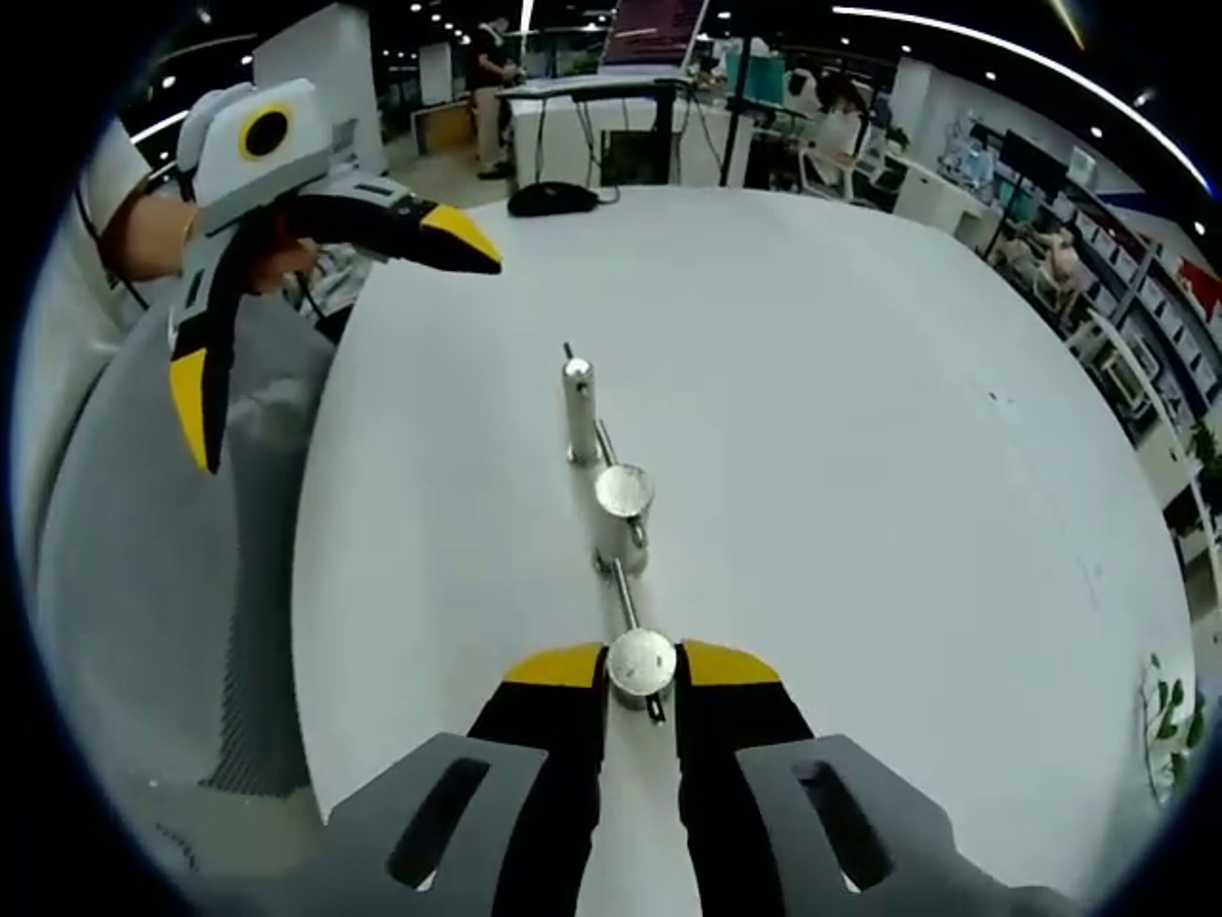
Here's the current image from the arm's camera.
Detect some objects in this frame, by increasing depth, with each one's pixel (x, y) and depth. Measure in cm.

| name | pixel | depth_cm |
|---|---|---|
| white desk | [883, 480] | 22.0 |
| black computer mouse | [539, 197] | 39.7 |
| white desk | [573, 140] | 144.7 |
| gray office chair | [810, 182] | 166.4 |

